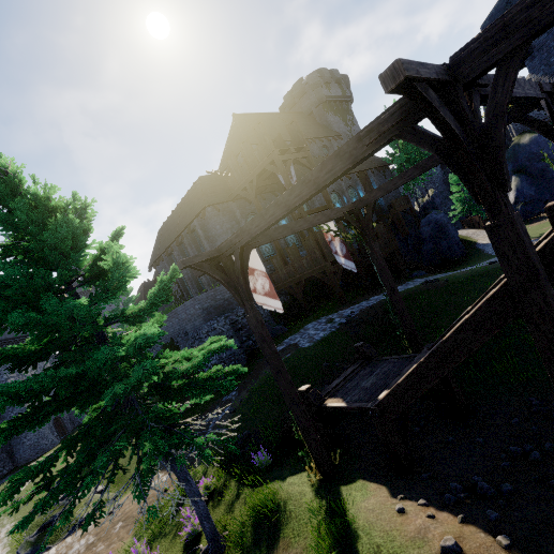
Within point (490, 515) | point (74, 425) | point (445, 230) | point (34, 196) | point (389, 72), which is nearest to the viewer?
point (389, 72)

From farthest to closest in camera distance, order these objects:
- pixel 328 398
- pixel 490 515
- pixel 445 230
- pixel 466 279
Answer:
pixel 445 230 → pixel 466 279 → pixel 328 398 → pixel 490 515

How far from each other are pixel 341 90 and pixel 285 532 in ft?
164

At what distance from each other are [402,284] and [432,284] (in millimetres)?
2563

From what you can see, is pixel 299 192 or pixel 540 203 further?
pixel 540 203

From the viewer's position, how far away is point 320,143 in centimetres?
4169

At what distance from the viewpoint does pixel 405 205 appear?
122 feet

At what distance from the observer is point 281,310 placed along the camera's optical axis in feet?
32.7

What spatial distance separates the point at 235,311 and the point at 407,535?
63.8ft

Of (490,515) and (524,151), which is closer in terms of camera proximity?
(490,515)

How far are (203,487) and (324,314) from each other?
40.8 feet

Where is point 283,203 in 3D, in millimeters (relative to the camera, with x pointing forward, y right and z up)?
(6498, 146, 1390)

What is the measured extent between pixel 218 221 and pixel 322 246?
914 cm

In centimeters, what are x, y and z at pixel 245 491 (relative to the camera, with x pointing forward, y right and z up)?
(1041, -92, -657)

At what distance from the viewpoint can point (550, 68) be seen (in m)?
10.6

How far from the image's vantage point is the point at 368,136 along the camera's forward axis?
477 centimetres

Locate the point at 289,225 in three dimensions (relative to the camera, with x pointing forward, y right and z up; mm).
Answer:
(10170, 418, 1519)

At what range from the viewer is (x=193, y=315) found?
24328 millimetres

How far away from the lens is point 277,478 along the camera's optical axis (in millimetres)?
9565

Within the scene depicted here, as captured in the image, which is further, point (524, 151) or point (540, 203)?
point (524, 151)

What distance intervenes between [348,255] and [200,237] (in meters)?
19.1

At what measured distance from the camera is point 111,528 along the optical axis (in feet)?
46.3

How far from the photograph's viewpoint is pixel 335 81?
4551 cm
